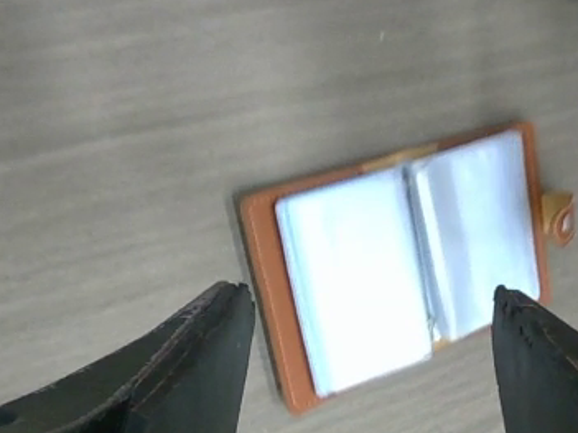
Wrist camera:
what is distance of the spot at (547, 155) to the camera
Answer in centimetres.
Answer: It's 32.8 centimetres away.
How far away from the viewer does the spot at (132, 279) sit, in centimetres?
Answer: Close to 26.9 centimetres.
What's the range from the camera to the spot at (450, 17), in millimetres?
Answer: I'd say 296 millimetres.
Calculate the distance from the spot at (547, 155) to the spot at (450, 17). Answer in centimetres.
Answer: Somewhere around 9.3 centimetres.
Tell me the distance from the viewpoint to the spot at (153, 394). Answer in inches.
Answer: It's roughly 3.4 inches from the lens.
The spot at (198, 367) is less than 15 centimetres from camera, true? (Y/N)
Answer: Y
